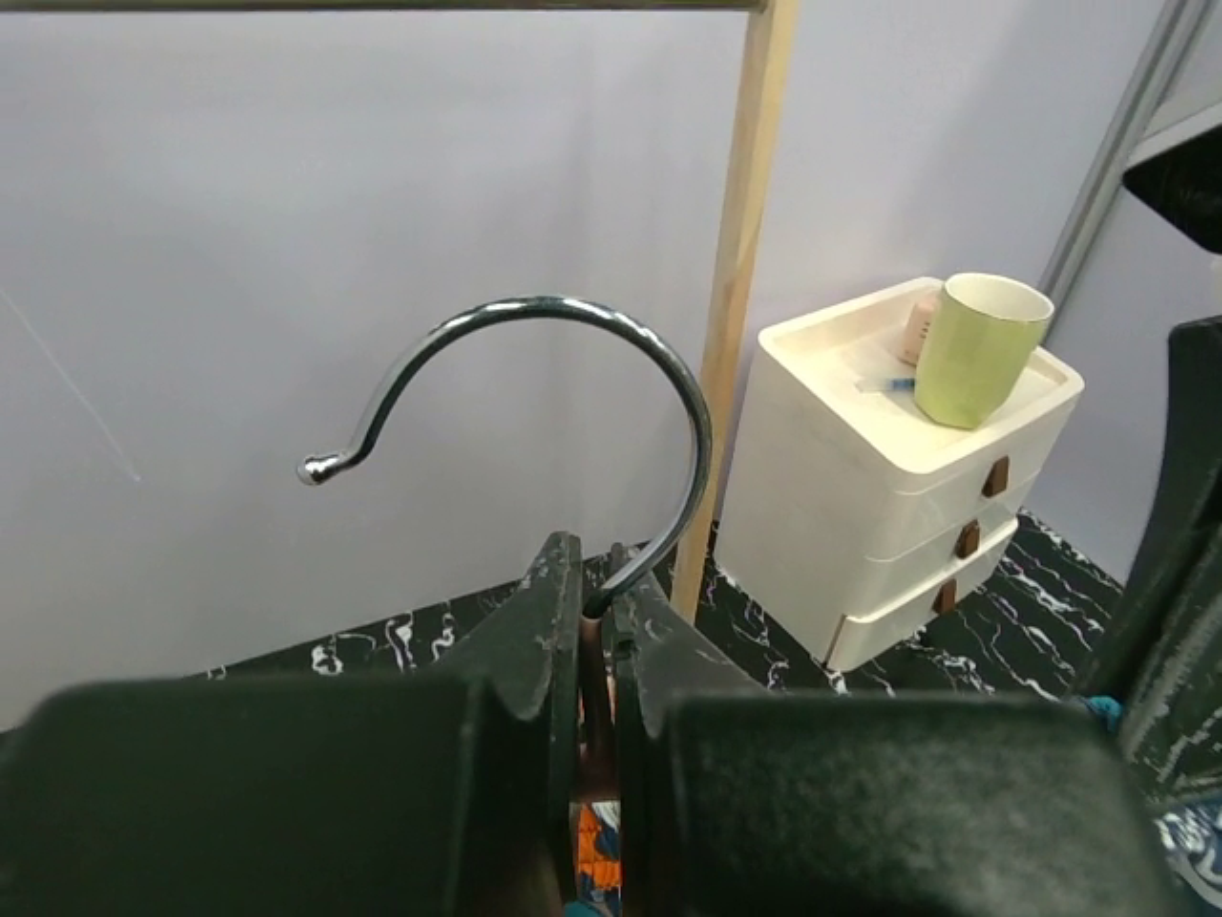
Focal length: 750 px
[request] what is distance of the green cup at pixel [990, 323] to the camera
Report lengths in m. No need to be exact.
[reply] The depth is 0.56 m.
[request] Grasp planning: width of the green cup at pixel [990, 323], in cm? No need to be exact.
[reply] About 8 cm across.
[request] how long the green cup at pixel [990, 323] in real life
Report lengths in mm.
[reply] 128 mm.
